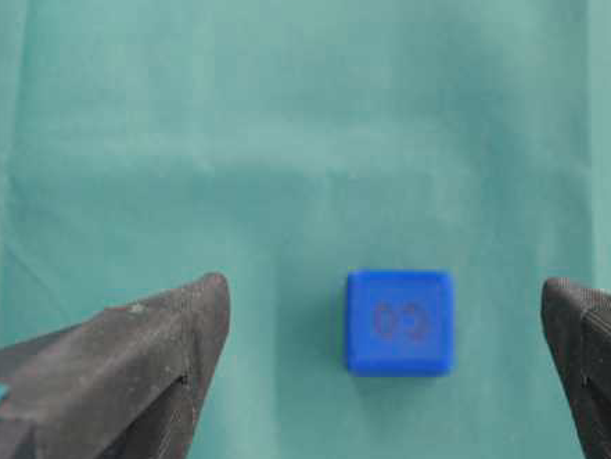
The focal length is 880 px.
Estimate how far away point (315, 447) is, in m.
0.35
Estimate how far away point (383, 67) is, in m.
0.38
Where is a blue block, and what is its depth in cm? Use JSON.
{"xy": [399, 323], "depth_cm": 31.5}
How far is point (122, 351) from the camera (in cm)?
11.8
